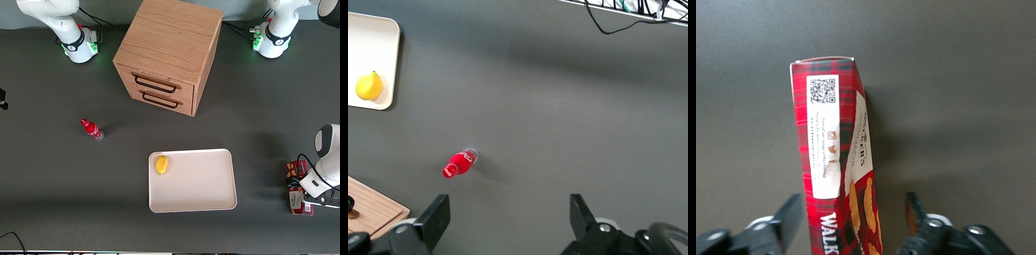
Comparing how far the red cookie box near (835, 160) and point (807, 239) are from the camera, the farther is point (807, 239).
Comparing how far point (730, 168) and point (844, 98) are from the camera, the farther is point (730, 168).
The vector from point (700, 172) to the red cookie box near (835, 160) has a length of 217 millimeters.
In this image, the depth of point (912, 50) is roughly 224 millimeters.
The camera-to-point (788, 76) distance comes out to 231 millimeters.
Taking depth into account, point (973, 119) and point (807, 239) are 227 millimeters apart.
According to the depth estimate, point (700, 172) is 237 millimeters from the camera.
